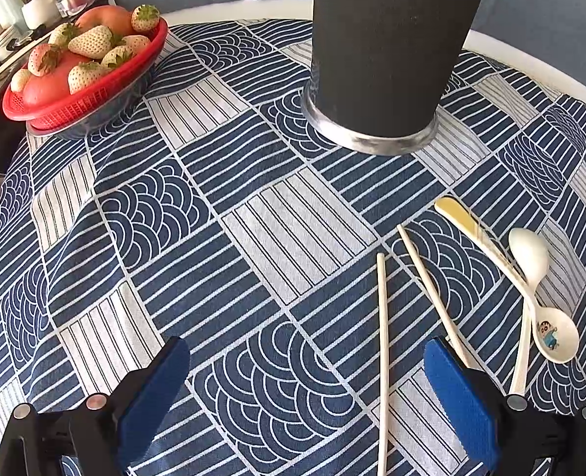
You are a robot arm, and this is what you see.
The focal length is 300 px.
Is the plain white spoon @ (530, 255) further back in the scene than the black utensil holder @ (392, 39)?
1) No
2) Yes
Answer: 2
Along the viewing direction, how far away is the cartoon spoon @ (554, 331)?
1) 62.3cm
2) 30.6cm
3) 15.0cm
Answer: 3
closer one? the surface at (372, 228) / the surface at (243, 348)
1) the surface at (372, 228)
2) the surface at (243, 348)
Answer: 2
